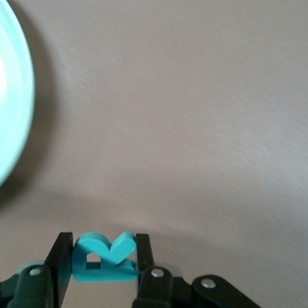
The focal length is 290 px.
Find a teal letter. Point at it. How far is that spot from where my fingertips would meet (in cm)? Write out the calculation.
Where the fingertips would meet: at (103, 258), depth ≈ 16.4 cm
Teal letter: at (102, 259), depth ≈ 14.7 cm
Ahead = object depth - fingertip depth = 14.7 - 16.4 = -1.7 cm
Right of the fingertips ≈ 0.1 cm
Down from the fingertips ≈ -0.6 cm
Distance = √(ahead² + right² + down²) = √((-1.7)² + 0.1² + (-0.6)²) = 1.8 cm
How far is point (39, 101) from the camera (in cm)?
21.8
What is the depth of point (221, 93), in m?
0.211
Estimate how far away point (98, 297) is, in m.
0.227
